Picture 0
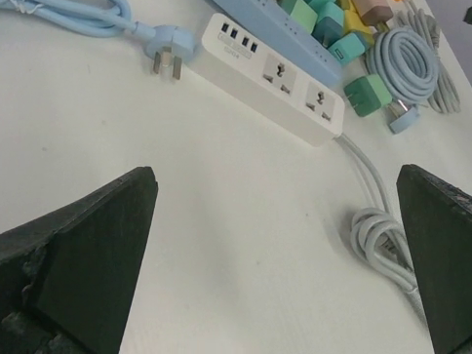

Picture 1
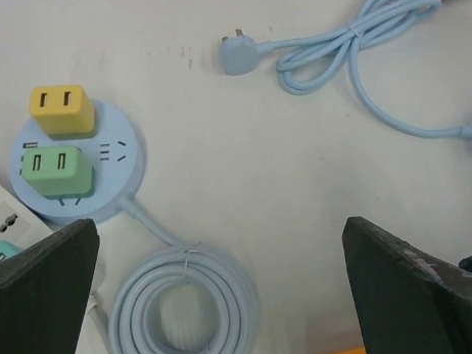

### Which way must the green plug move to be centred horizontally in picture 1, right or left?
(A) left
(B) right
B

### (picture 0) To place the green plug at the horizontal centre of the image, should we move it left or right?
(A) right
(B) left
B

